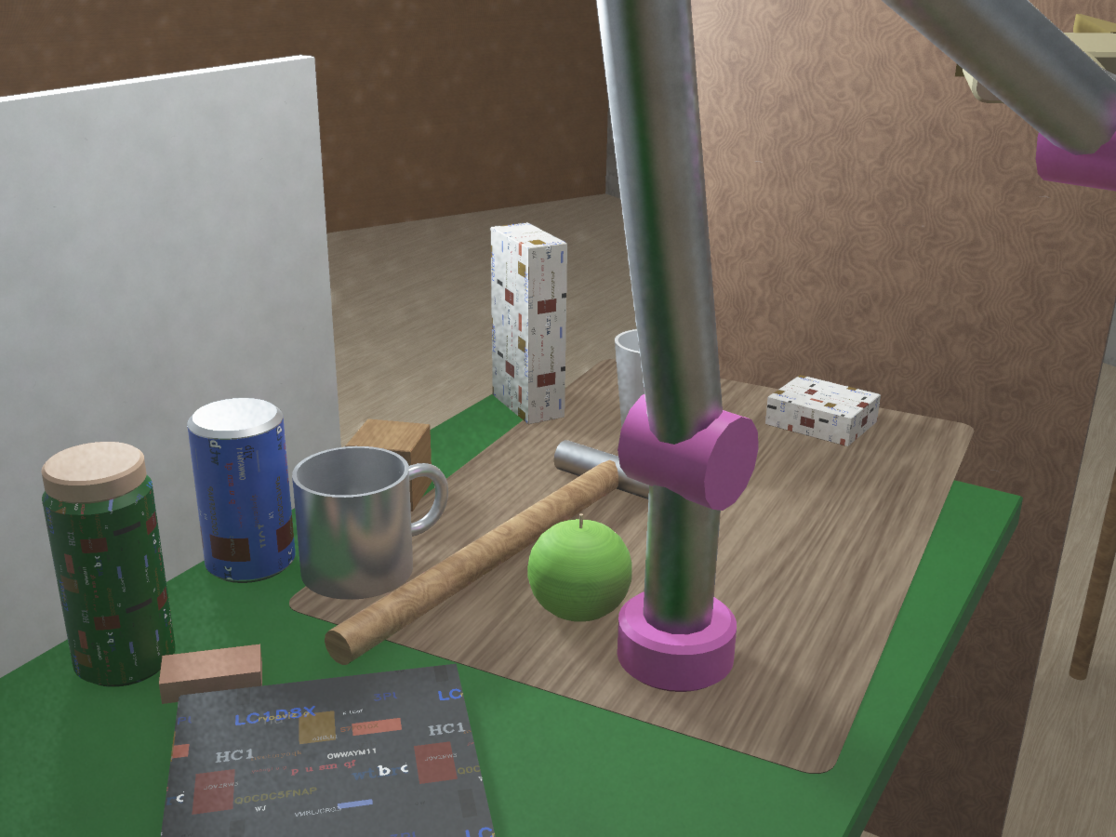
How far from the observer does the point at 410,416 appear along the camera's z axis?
2.96m

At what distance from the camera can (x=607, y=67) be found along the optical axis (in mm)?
574

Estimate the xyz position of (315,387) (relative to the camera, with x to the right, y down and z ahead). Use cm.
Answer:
(-28.2, -3.6, 136.6)

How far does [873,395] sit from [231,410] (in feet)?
1.98

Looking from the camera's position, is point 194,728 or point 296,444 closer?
point 194,728

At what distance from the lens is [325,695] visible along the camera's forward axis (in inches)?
28.19

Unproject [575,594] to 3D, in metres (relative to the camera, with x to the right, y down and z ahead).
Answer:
(0.011, 0.117, 0.780)

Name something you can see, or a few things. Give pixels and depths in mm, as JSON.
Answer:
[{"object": "block", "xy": [209, 671], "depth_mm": 733}, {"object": "hammer", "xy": [484, 551], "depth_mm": 855}]

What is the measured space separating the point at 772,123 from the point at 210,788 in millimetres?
1014

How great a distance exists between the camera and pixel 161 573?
73.8cm

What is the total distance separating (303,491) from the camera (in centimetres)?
81.4

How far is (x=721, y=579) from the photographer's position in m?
0.87

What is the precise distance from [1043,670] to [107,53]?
11.254ft

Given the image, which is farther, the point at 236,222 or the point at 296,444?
the point at 296,444

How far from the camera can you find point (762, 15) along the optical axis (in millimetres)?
1335

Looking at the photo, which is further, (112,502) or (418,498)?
(418,498)

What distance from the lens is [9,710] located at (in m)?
0.72

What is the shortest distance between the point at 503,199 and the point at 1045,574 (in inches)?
150.63
